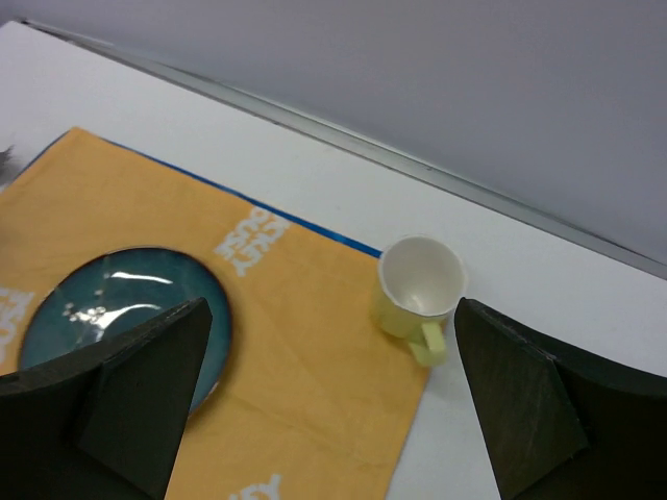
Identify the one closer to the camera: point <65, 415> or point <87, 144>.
point <65, 415>
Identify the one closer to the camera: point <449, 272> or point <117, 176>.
point <449, 272>
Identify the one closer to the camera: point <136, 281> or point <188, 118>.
point <136, 281>
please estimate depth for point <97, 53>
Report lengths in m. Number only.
0.670
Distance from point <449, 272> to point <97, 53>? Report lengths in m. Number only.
0.668
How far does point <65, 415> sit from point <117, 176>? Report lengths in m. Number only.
0.543
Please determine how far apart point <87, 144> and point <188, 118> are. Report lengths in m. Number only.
0.142
